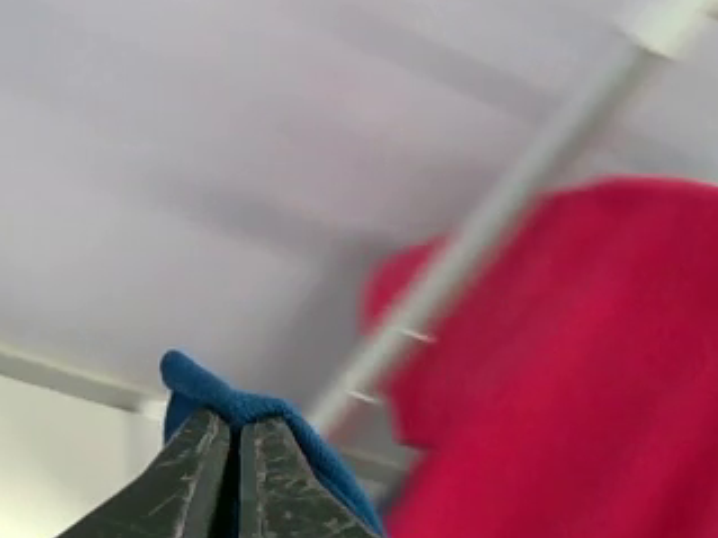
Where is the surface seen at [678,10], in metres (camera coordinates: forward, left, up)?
(0.344, -0.117, 0.095)

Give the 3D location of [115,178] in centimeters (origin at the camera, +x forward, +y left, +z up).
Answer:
(63.4, 17.8, 6.5)

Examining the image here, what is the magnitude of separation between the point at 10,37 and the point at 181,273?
21.9 cm

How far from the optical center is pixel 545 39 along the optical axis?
62.3 cm

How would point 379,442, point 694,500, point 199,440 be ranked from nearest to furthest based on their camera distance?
1. point 199,440
2. point 694,500
3. point 379,442

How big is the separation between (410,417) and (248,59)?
0.269 m

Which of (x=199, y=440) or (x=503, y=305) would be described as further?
(x=503, y=305)

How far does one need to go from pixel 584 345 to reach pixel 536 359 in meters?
0.028

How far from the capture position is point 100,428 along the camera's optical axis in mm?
672

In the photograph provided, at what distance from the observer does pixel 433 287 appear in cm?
41.8

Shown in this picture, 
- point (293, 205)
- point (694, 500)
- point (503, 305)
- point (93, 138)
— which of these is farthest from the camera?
point (293, 205)

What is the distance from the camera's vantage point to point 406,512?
0.542 meters

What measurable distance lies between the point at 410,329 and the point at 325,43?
0.828 feet

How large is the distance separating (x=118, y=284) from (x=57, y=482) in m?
0.163

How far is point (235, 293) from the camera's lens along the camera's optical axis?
713mm

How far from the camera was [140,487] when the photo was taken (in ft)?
0.329

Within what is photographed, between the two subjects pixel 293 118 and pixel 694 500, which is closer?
pixel 694 500

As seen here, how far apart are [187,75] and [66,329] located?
0.245 m

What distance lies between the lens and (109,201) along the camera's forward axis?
64.3 cm

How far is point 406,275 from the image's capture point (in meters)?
0.621

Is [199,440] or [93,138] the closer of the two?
[199,440]

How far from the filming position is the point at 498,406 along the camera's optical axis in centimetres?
52.9

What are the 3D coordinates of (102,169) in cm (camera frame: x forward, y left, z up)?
(62.7, 18.6, 7.1)
